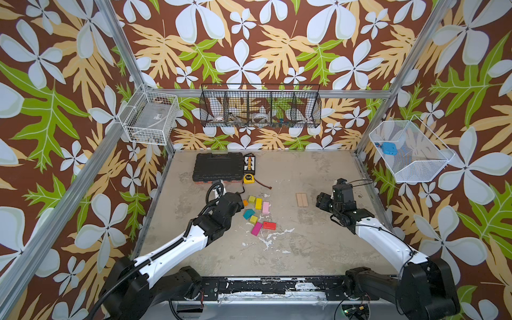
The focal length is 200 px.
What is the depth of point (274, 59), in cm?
83.6
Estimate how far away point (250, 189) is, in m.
1.052
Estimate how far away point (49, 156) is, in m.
0.508
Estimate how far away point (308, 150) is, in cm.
125.4
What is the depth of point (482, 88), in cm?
57.2
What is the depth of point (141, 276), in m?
0.412
